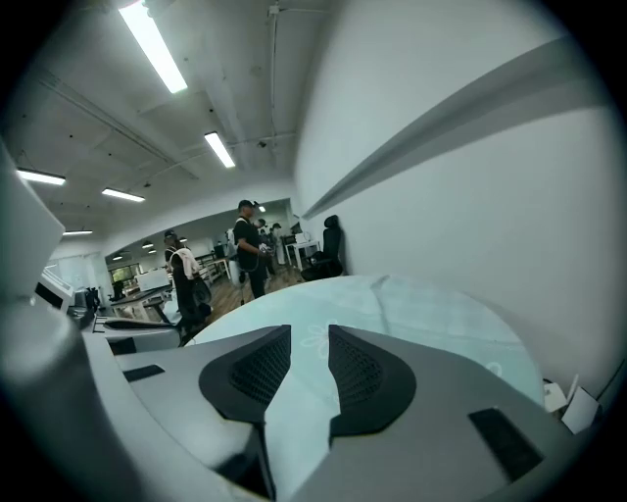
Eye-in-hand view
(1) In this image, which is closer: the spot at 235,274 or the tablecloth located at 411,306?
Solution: Looking at the spot at 235,274 and the tablecloth located at 411,306, the camera sits closer to the tablecloth located at 411,306.
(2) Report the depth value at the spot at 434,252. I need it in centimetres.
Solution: From where the picture was taken, the spot at 434,252 is about 72.2 cm away.
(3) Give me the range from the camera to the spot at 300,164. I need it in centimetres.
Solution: The distance from the camera to the spot at 300,164 is 271.5 cm.
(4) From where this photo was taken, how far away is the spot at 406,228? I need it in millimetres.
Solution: The camera is separated from the spot at 406,228 by 911 mm.
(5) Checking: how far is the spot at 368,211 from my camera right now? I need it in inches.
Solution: The camera sees the spot at 368,211 at a depth of 50.7 in.
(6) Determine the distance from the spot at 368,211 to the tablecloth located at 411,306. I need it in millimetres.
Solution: From the spot at 368,211 to the tablecloth located at 411,306 it is 1065 mm.
